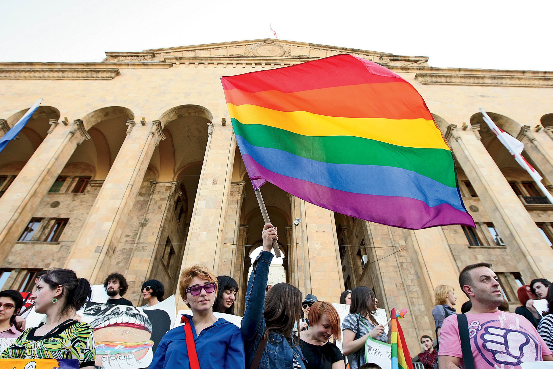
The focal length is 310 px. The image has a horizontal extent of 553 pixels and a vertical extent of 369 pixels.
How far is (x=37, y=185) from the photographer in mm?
11344

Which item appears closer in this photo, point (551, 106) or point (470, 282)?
point (470, 282)

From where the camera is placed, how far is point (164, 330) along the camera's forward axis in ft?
16.6

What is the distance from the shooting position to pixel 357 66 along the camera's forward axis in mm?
5547

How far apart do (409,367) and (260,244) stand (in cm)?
2146

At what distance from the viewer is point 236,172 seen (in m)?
16.6

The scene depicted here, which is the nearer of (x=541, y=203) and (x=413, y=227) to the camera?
(x=413, y=227)

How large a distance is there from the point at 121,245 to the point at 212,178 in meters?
6.41

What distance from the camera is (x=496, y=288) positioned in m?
2.65

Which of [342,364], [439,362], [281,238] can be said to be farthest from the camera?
[281,238]

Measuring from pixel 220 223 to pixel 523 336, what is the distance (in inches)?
337

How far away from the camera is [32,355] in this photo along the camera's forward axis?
2.36m

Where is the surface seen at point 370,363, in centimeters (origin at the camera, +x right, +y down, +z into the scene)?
(100, 189, 331)

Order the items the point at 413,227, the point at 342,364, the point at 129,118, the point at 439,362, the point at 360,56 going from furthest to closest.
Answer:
the point at 360,56
the point at 129,118
the point at 413,227
the point at 342,364
the point at 439,362

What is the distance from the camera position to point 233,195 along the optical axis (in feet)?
51.6

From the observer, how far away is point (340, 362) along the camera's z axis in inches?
121

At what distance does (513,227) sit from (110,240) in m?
13.4

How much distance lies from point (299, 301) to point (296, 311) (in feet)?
0.25

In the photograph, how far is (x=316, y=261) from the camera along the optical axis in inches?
387

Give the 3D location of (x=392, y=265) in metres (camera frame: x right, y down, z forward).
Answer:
(5.15, 3.60, 13.94)

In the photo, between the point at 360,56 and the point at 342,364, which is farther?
the point at 360,56

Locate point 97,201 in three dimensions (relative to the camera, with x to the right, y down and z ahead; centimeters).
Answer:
(-622, 60, 1092)

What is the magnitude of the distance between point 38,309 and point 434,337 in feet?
39.8
